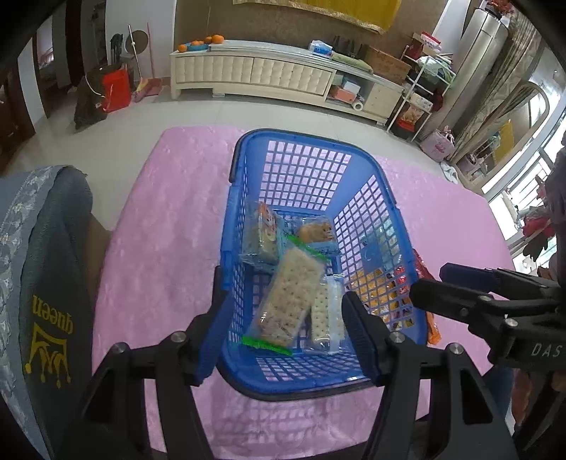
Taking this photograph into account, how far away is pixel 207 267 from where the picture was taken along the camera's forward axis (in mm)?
248

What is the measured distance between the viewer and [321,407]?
19.0cm

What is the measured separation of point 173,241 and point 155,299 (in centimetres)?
7.8

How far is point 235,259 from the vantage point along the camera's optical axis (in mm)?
153

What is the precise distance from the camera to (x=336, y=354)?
0.21m

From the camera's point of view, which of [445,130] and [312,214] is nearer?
[312,214]

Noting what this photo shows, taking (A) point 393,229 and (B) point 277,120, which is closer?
(A) point 393,229

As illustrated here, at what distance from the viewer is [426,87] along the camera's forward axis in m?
1.02

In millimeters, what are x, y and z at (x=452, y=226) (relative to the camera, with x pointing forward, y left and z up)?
(420, -409, 27)

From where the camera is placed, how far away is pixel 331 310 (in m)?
0.24

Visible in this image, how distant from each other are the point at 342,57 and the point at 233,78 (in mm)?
707

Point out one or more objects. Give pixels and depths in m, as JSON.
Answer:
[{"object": "pink tablecloth", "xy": [159, 230], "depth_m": 0.257}, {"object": "narrow cracker pack", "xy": [325, 311], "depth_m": 0.234}, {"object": "blue plastic basket", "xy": [283, 384], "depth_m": 0.105}, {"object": "cream cabinet", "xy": [265, 70], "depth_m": 1.036}, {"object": "large cracker pack", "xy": [290, 297], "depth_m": 0.224}]

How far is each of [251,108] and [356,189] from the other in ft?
3.90

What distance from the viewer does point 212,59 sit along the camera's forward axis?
91.1 cm

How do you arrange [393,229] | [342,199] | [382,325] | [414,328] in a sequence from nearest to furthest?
[382,325] < [414,328] < [393,229] < [342,199]

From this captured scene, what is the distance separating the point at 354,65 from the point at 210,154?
4.274 ft

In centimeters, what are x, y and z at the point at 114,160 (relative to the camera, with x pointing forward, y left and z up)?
(78.6, 86.9, 39.3)

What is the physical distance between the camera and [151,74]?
1.05 metres
